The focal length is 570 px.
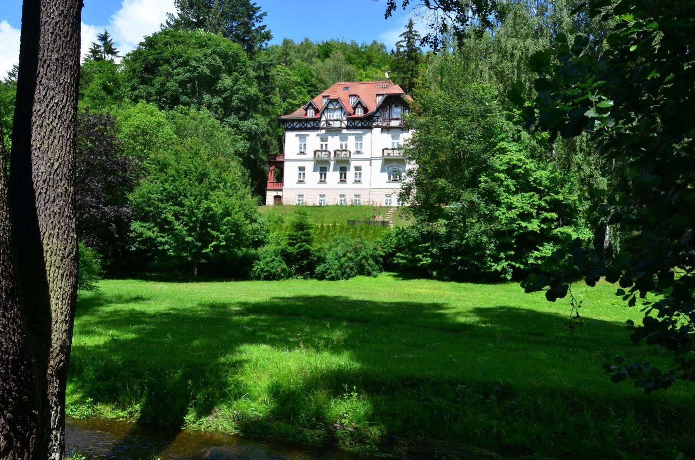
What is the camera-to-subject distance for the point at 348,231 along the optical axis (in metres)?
43.5

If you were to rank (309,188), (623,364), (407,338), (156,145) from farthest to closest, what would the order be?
(309,188) > (156,145) > (407,338) > (623,364)

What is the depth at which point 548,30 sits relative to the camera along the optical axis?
26879 mm

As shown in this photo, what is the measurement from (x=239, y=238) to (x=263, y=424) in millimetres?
24479

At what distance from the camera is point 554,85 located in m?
3.09

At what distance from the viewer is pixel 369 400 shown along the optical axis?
874 centimetres

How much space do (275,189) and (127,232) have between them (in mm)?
38130

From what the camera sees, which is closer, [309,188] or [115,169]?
[115,169]

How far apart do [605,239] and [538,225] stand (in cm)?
434

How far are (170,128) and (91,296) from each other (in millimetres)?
25769

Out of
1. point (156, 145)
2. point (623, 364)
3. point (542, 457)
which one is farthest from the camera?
point (156, 145)

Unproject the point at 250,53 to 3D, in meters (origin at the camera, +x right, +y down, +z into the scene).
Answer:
(-11.52, -21.00, 67.64)

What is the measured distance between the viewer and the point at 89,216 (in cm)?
2890

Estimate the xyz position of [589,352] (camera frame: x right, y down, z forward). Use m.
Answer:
(5.02, 2.55, 11.70)

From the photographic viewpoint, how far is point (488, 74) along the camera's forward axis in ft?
95.3

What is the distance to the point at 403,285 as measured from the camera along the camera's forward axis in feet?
93.7

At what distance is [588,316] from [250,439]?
1275 cm

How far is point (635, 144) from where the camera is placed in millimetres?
2956

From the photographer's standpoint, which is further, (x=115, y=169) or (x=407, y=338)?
(x=115, y=169)

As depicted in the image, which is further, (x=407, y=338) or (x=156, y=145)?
(x=156, y=145)

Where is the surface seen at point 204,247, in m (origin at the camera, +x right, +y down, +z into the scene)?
(-7.95, 0.94, 31.85)

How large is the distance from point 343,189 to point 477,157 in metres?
36.5

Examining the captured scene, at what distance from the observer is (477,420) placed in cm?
827
